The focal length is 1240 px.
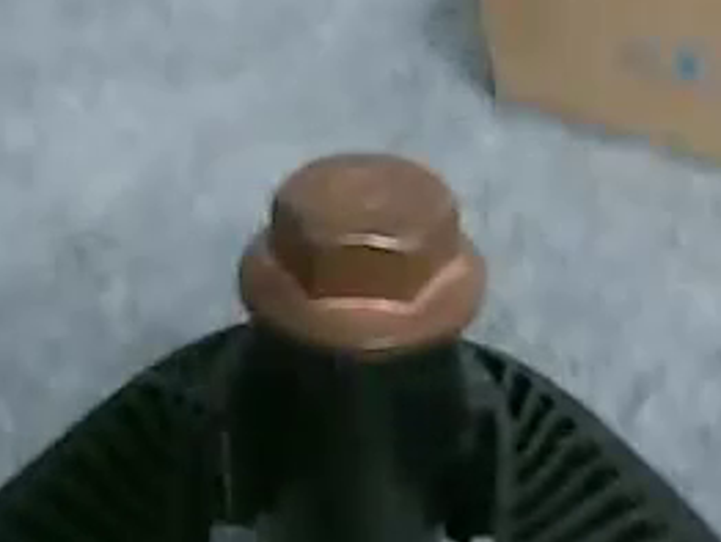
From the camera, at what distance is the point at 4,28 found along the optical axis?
0.338 m

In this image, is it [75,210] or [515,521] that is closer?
[515,521]

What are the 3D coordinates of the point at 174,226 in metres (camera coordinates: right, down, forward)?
(-0.041, -0.010, 0.276)

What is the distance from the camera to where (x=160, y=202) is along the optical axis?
0.927 ft

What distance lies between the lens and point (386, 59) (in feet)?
0.977

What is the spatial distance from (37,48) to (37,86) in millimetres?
16

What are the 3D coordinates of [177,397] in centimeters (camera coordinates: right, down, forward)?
(-1.7, 1.1, 11.5)

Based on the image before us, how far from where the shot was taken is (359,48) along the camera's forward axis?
11.89 inches

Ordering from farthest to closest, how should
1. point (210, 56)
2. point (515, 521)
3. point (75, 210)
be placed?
point (210, 56) → point (75, 210) → point (515, 521)

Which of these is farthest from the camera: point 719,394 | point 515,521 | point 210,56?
point 210,56

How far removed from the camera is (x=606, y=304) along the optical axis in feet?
0.782

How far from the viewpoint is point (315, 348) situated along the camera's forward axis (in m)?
0.107

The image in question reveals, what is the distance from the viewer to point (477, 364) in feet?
0.403

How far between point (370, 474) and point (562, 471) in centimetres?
1.7

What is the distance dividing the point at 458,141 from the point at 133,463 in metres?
0.179

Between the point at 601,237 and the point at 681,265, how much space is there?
1.7cm

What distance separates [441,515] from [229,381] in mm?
24

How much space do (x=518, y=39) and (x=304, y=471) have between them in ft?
0.528

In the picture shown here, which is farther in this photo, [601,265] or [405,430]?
[601,265]

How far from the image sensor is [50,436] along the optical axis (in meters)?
0.248

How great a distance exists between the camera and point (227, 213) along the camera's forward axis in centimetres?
27.5

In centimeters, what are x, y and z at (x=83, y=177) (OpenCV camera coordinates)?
(-6.5, -2.2, 29.3)
